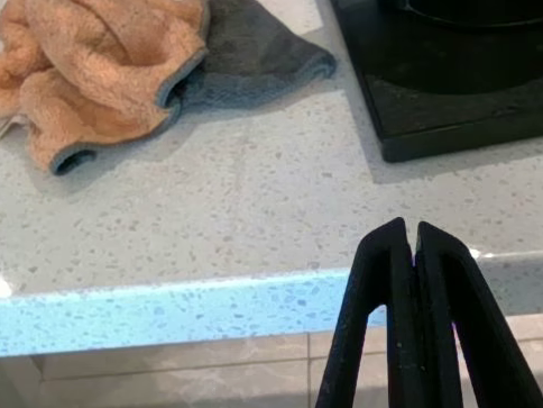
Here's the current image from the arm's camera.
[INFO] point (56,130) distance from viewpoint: 37.7cm
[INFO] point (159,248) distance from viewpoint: 34.1cm
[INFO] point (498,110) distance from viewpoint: 37.5cm
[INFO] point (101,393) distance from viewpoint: 131.8cm
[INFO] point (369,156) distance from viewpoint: 36.7cm
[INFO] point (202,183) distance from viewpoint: 37.1cm
